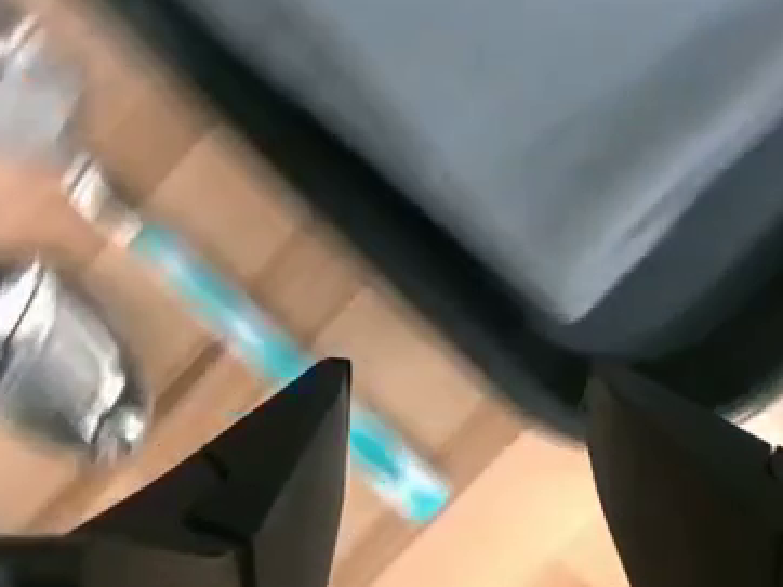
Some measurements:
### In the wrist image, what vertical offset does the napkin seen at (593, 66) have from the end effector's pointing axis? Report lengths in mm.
up: 44

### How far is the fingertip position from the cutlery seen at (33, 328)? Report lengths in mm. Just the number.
134

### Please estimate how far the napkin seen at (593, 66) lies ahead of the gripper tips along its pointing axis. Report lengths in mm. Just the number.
100

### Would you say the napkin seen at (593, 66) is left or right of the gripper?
right

